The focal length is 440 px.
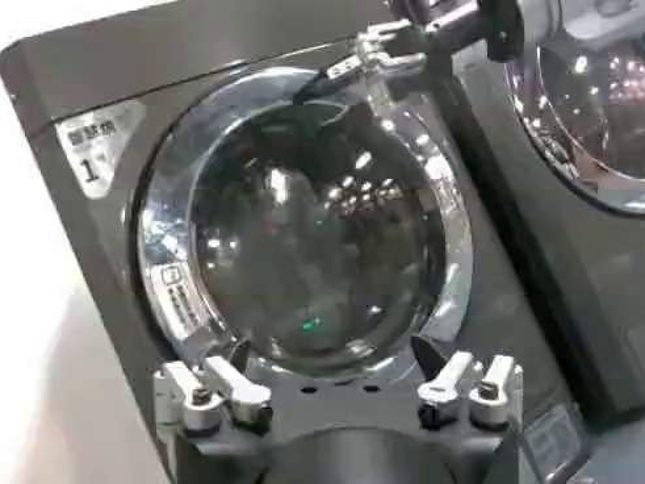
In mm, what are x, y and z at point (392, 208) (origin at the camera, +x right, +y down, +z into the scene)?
(122, -59, 768)

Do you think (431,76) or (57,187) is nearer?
(431,76)

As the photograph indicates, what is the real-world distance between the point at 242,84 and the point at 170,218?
9.44 inches

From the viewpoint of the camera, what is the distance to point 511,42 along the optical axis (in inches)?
14.22

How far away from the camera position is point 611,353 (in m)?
0.800

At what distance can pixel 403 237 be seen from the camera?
0.764 m

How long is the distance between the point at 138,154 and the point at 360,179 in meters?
0.364

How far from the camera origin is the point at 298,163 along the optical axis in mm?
757

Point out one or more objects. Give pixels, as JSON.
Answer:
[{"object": "door", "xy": [308, 224]}]

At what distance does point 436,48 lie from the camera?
36.2cm

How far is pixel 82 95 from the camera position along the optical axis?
644mm

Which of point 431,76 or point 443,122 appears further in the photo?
point 443,122

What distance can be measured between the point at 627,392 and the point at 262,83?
83.9cm

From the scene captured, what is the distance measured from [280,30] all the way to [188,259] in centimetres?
44.7

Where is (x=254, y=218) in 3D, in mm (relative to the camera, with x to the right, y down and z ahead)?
(-113, -38, 716)

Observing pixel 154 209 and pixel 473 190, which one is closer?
pixel 154 209

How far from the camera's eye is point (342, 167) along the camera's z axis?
0.765 meters

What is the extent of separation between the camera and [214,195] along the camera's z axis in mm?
688
